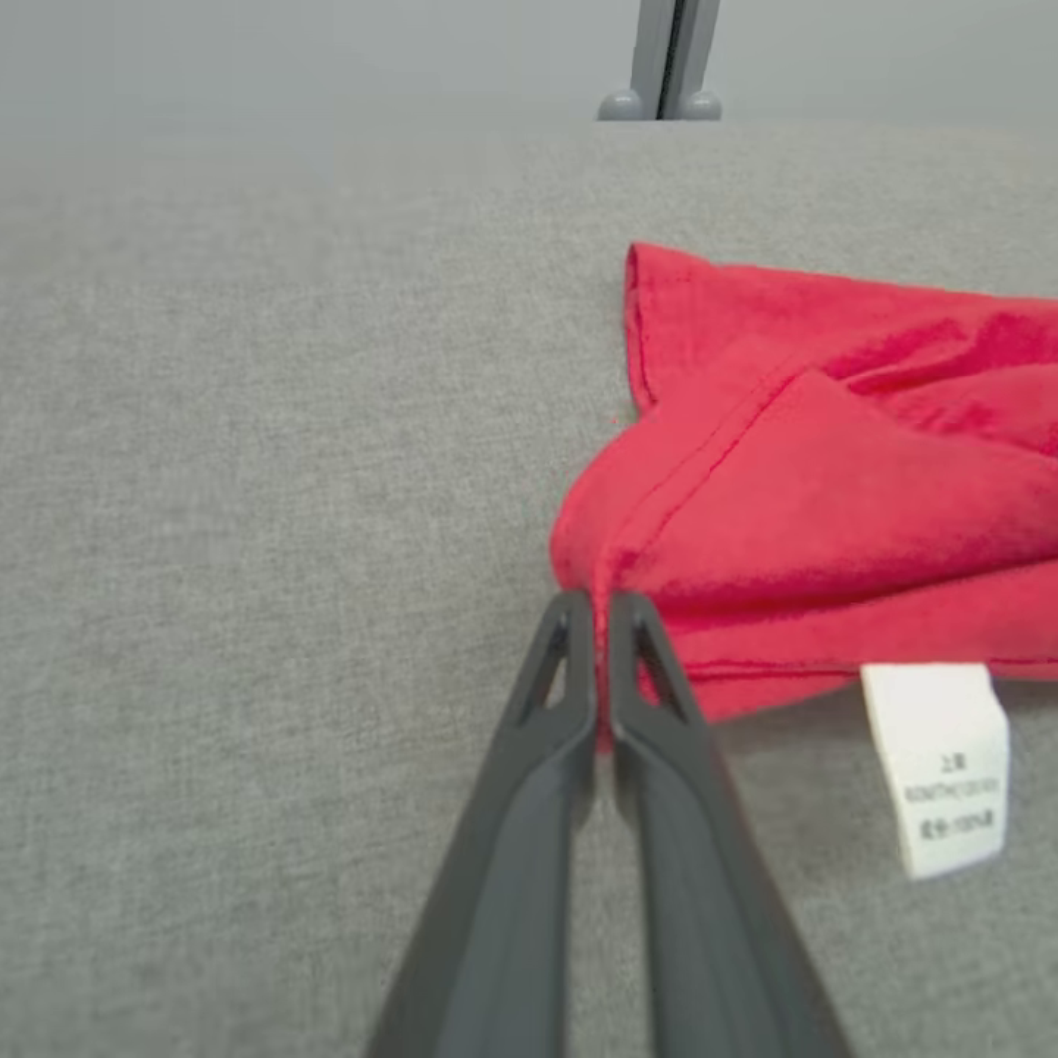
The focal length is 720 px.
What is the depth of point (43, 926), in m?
0.126
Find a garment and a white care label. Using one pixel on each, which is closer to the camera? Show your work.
Garment: pixel (925, 516), depth ≈ 15.7 cm
White care label: pixel (947, 766), depth ≈ 11.4 cm
Comparison: 11.4 < 15.7
Closer to the camera: white care label
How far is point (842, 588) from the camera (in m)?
0.152
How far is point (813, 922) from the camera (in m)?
0.142
